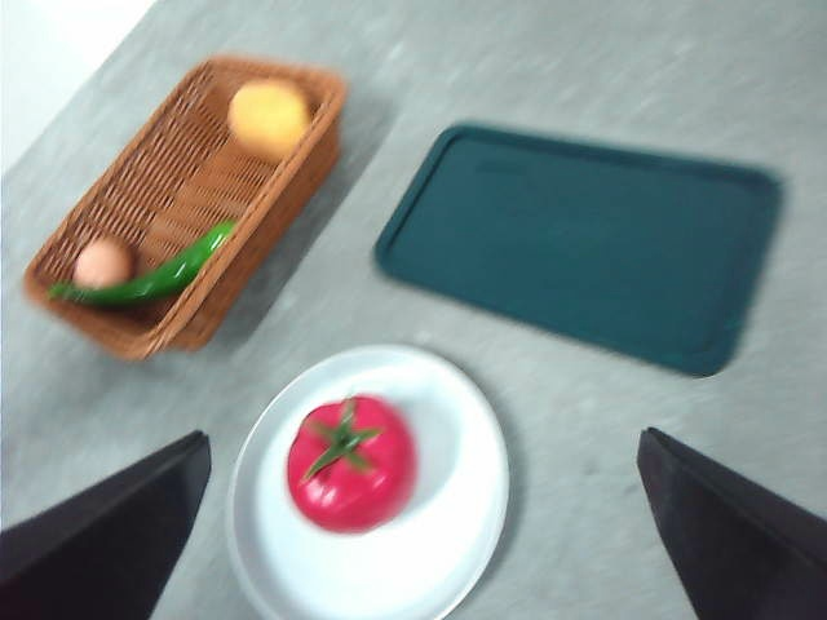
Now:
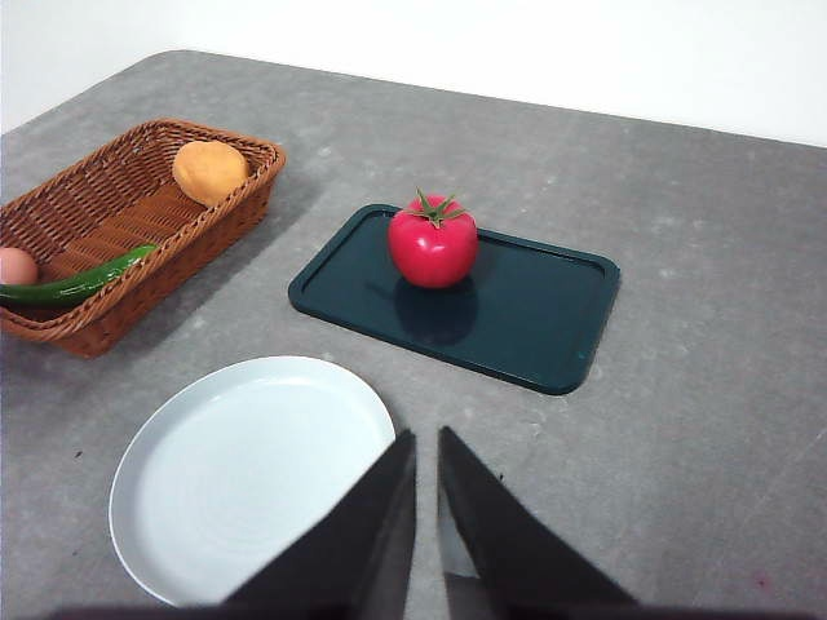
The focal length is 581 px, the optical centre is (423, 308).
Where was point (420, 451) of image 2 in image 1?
[535, 459]
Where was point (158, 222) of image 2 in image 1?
[231, 185]
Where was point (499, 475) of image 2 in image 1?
[629, 485]
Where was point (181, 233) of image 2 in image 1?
[251, 208]
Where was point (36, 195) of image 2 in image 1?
[108, 180]
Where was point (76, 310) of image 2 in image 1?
[166, 319]
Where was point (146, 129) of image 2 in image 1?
[196, 76]
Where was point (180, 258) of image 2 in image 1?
[256, 237]
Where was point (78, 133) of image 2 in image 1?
[142, 74]
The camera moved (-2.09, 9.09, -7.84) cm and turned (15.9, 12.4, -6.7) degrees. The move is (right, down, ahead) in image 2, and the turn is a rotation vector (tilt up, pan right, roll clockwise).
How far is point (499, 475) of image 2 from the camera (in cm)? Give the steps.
In image 1: (629, 485)
Lens distortion: small
Corrected for the turn = (629, 485) rotated by (-15.9, -12.4, 6.7) degrees = (480, 687)
Shift in y = 687 - 475 = 212 px
Pixels from centre = 687 - 308 = 379 px
Depth = (focal length * move down - pixels from centre * move ahead) / shift = (581 * 9.09 - 379 * (-7.84)) / 212 = (5281.29 - (-2971.36)) / 212 = 8252.65 / 212 = 38.9 cm
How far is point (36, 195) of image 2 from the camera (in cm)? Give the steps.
In image 1: (108, 180)
Lens distortion: small
Corrected for the turn = (108, 180) rotated by (-15.9, -12.4, 6.7) degrees = (-54, 289)
Shift in y = 289 - 195 = 94 px
Pixels from centre = 289 - 308 = -19 px
Depth = (focal length * move down - pixels from centre * move ahead) / shift = (581 * 9.09 - (-19) * (-7.84)) / 94 = (5281.29 - 148.96) / 94 = 5132.33 / 94 = 54.6 cm
